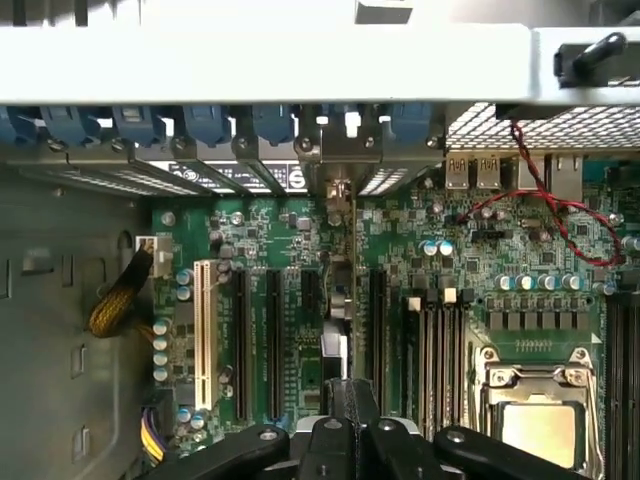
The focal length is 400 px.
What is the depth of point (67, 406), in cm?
17.1
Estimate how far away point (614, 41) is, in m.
0.08
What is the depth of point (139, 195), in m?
0.22
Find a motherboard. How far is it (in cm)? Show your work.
Pixel: (472, 320)
Opposite edges: (155, 308), (606, 333)
Apparent span = sqrt((606 - 155)^2 + (333 - 308)^2) = 452 px
True span ≈ 27.5 cm
Depth = focal length * true span / apparent span = 400 * 27.5 / 452 = 24.3 cm
